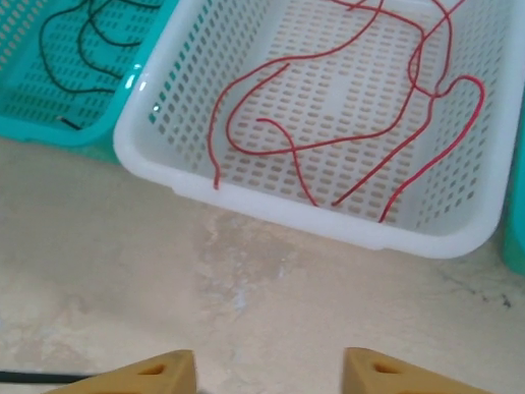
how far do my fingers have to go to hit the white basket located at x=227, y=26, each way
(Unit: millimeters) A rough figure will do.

left by 43 millimetres; up by 69 millimetres; forward by 352 millimetres

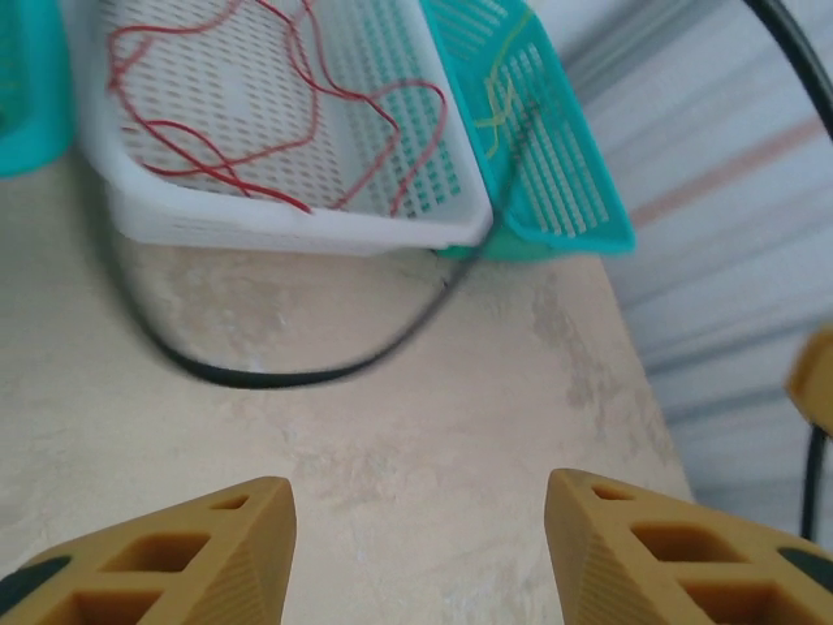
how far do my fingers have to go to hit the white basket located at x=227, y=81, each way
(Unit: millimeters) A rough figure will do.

left by 145 millimetres; up by 59 millimetres; forward by 354 millimetres

